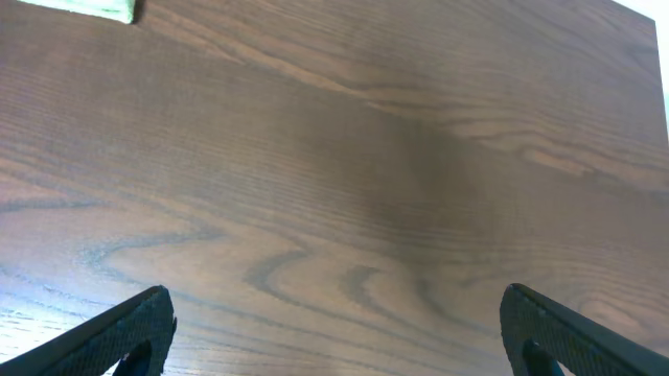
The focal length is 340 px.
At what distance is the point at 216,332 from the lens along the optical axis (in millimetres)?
298

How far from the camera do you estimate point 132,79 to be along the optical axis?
0.327 metres

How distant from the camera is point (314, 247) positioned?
339 millimetres

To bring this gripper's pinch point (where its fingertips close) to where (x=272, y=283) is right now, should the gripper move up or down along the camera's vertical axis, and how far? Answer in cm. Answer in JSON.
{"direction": "down", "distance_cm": 5.7}

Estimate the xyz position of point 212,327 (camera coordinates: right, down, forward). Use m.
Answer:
(-0.105, 0.125, 0.298)

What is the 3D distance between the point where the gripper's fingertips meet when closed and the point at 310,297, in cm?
24.4

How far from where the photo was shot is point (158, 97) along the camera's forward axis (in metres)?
0.330

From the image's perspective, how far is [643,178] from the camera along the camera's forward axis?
49.3 centimetres

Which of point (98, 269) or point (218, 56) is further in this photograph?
point (218, 56)

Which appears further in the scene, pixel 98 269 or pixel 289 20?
pixel 289 20

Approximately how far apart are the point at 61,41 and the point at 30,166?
0.407 feet

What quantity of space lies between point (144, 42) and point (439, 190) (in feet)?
1.155

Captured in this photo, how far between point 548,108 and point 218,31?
0.444 metres

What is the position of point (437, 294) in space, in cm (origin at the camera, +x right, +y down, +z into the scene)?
(11.4, 11.6, 36.3)

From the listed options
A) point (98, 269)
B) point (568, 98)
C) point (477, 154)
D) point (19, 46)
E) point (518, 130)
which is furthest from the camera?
point (568, 98)

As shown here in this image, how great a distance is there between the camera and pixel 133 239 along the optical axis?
29.7 cm

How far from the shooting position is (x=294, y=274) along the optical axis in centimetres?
32.8

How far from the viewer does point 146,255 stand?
0.297m

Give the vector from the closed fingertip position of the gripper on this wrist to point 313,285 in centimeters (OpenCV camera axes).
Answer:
(-1.8, 6.2, 23.5)

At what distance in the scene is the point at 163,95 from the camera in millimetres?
332

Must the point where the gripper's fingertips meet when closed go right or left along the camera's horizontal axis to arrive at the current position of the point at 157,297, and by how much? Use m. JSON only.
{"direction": "left", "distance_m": 0.046}

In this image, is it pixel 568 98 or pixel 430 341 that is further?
pixel 568 98

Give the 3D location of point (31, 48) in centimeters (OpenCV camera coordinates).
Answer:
(-27.5, -12.7, 30.9)

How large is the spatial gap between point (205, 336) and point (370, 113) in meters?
0.284

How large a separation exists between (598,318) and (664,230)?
18.8 centimetres

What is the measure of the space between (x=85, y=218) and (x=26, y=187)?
0.053 meters

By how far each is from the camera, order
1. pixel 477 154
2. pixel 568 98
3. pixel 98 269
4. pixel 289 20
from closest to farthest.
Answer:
pixel 98 269
pixel 289 20
pixel 477 154
pixel 568 98
